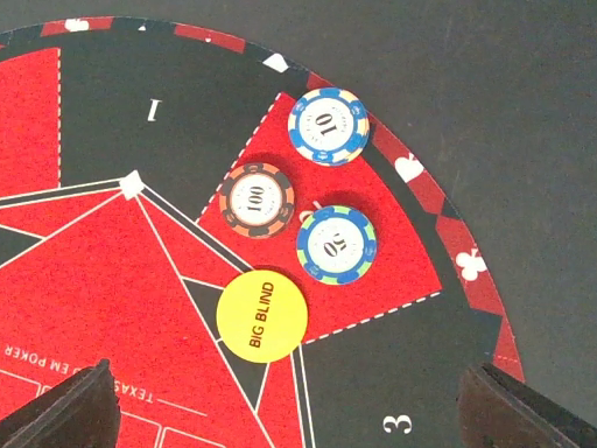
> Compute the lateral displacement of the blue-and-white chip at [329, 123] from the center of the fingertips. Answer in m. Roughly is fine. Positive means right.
0.02
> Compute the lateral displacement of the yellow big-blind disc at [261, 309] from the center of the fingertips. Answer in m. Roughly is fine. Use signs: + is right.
-0.01
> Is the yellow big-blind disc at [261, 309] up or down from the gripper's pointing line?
down
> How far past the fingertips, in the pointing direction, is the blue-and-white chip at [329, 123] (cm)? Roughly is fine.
17
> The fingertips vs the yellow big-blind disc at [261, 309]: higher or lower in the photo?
lower
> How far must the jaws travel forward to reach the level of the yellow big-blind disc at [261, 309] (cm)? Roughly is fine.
13
